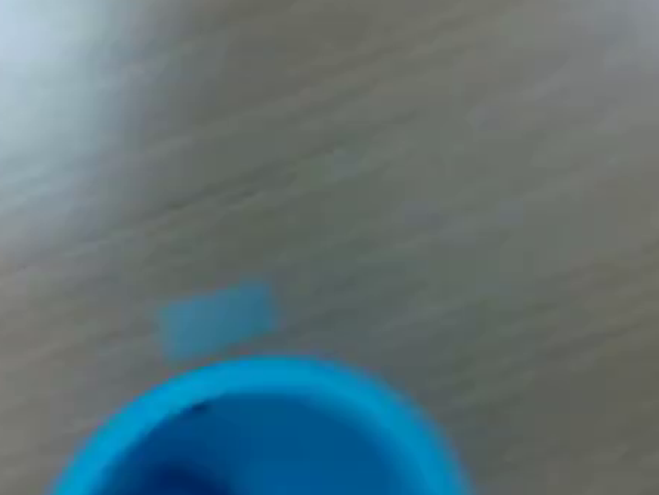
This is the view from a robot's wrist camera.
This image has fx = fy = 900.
What's the camera's distance to point 538,183?
(A) 14.2 centimetres
(B) 27.9 centimetres
(C) 55.0 centimetres
(D) 108.2 centimetres
Answer: B
What's the camera depth reading for point 336,331?
(A) 49.3 centimetres
(B) 27.4 centimetres
Answer: B
what is distance of point 299,277 to the camera
(A) 49.5 centimetres
(B) 27.3 centimetres
Answer: B
Estimate the true distance between point 5,467 and point 470,129.
(A) 55.5 centimetres
(B) 17.2 centimetres
(C) 30.9 centimetres
Answer: B
Tell me the distance between the camera and point 628,248.
(A) 28.2 centimetres
(B) 15.9 centimetres
Answer: A
